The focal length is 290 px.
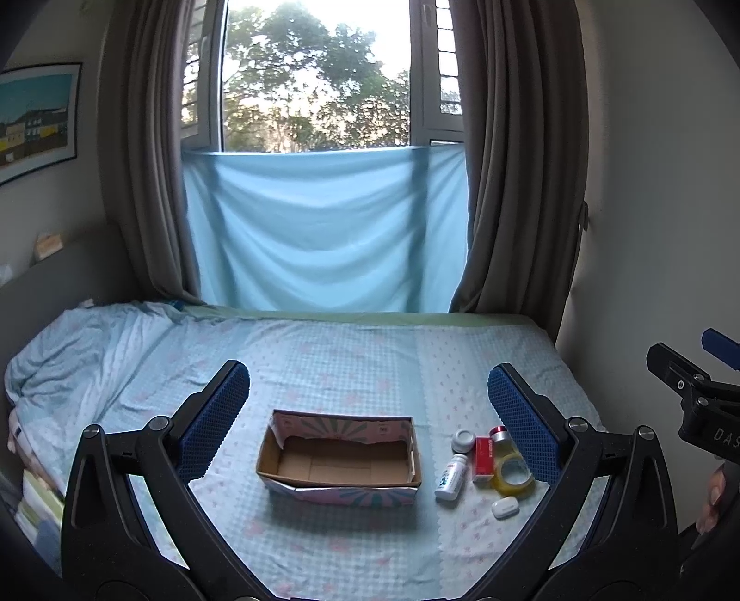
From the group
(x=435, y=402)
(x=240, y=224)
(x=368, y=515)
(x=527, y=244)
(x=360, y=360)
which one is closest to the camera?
(x=368, y=515)

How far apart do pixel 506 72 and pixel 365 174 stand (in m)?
0.678

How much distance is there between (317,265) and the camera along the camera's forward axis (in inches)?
49.51

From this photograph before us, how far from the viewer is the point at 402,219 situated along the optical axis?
1.156 meters

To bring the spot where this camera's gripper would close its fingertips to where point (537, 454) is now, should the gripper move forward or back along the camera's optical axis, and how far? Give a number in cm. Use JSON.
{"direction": "back", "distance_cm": 6.2}

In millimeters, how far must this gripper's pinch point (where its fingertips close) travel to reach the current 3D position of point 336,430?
552

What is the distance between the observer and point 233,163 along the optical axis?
1.067m

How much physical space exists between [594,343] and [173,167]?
5.955 feet

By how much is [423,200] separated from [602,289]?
793mm

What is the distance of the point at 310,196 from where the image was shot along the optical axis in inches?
44.48

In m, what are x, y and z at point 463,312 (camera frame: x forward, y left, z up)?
(1.120, -0.381, -0.118)

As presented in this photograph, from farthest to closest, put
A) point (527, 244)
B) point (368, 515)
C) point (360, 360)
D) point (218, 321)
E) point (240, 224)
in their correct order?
1. point (240, 224)
2. point (218, 321)
3. point (527, 244)
4. point (360, 360)
5. point (368, 515)

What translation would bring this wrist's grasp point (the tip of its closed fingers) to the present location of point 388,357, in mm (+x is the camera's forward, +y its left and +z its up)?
(747, -57, -199)

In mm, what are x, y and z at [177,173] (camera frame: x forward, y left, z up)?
(951, 829, 474)

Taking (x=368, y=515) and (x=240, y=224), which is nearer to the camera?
(x=368, y=515)

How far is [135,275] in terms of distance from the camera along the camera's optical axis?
1.065 metres

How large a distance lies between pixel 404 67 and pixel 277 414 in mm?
1275

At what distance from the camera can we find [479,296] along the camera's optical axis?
1.069 metres

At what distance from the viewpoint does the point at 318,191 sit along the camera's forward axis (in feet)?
3.672

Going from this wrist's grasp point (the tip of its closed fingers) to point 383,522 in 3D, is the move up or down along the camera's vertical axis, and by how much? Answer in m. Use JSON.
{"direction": "down", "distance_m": 0.442}

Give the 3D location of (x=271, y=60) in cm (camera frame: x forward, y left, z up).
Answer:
(90.1, 42.8, 96.7)

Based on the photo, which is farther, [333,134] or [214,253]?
[214,253]

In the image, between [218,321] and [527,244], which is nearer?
[527,244]

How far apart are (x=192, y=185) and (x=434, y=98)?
1.137m

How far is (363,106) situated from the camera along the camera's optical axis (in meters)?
1.000

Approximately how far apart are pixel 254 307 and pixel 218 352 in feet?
1.681

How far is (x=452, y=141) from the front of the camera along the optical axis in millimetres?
1012
